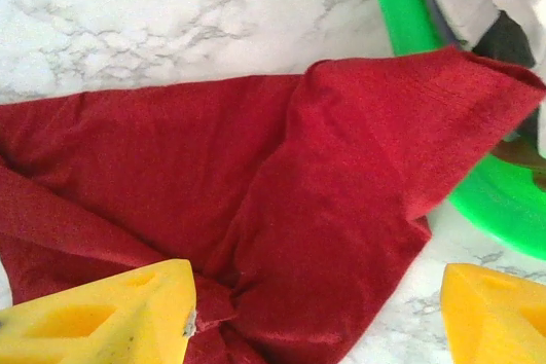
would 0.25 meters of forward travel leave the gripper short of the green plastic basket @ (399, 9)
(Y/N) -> N
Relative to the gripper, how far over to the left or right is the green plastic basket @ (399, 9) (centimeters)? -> right by 3.8 centimeters
